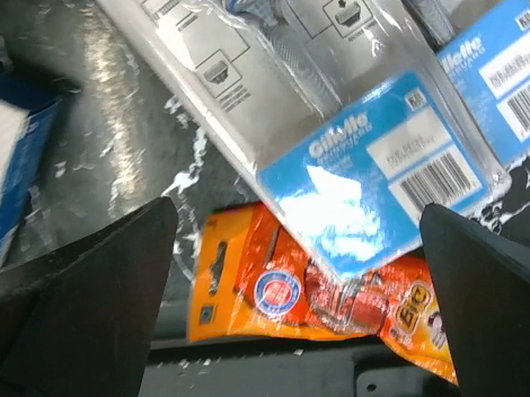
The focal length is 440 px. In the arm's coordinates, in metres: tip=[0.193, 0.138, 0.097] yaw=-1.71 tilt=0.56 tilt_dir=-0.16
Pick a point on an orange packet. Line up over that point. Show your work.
Orange packet: pixel (257, 284)
Going straight down, the gripper lands at: (293, 170)
Gap right in the picture ≈ -0.020 m
Gap up in the picture ≈ -0.071 m
Picture right, in the arm's axes = (cos(yaw), sin(yaw)) = (cos(-1.71), sin(-1.71)) = (-0.139, -0.990)
Picture up, in the arm's axes = (-sin(yaw), cos(yaw)) = (0.990, -0.139)
Move = gap right * picture right + gap up * picture up = -0.020 * (-0.139, -0.990) + (-0.071) * (0.990, -0.139) = (-0.068, 0.030) m
Goal = tip + move = (0.193, 0.138) + (-0.068, 0.030) = (0.125, 0.168) m
Length of the move = sqrt((-0.068)^2 + 0.030^2) = 0.074 m
Lined up before moving (within 0.02 m)? 0.074 >= 0.02, so no
